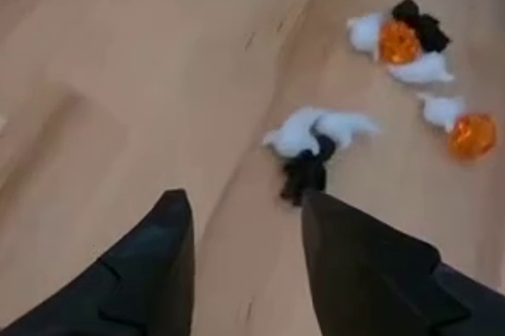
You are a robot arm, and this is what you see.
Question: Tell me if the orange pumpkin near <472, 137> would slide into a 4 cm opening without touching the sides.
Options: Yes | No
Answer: Yes

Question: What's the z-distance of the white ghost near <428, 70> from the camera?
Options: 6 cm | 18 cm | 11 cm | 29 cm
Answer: 29 cm

